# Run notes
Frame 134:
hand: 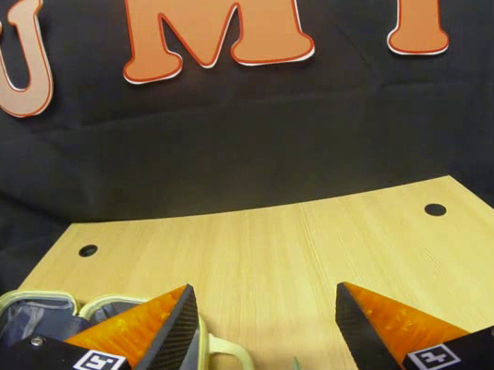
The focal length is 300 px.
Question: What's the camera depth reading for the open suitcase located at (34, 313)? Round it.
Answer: 38 centimeters

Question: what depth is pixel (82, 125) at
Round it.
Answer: 57 centimeters

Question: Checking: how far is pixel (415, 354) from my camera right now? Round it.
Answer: 7 centimeters

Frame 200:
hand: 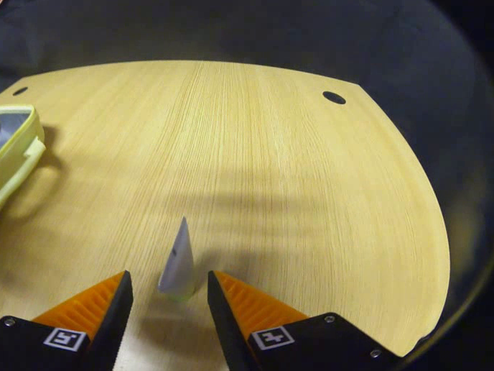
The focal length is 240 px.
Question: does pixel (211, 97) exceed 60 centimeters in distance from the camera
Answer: no

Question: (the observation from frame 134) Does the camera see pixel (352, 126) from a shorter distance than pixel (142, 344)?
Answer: no

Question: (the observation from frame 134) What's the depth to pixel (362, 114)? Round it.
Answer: 58 centimeters

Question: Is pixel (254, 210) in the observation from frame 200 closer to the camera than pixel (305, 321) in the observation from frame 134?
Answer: yes

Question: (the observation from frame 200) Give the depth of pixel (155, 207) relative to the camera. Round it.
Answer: 22 centimeters

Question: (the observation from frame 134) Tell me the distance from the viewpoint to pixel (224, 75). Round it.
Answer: 52 centimeters

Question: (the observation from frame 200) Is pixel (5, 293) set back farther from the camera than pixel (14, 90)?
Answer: no

